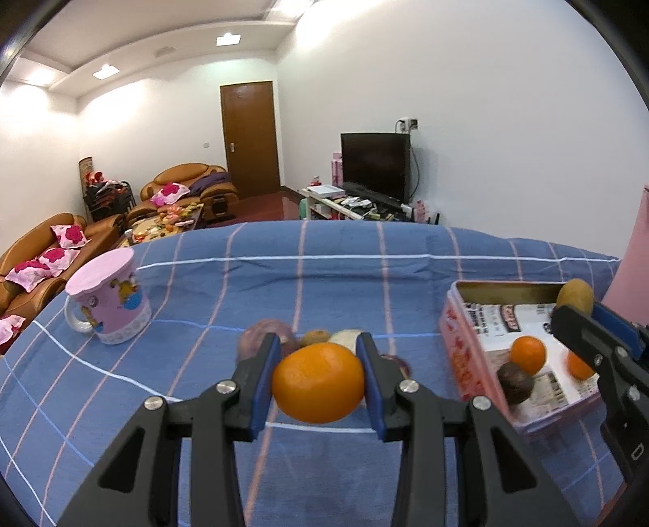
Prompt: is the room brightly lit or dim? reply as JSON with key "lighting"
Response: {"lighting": "bright"}

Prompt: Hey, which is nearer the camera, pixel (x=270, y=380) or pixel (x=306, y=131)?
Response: pixel (x=270, y=380)

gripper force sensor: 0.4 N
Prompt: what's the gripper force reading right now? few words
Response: 0.4 N gripper force

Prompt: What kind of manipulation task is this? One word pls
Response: Sorting

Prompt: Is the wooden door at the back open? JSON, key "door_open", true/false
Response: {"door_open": false}

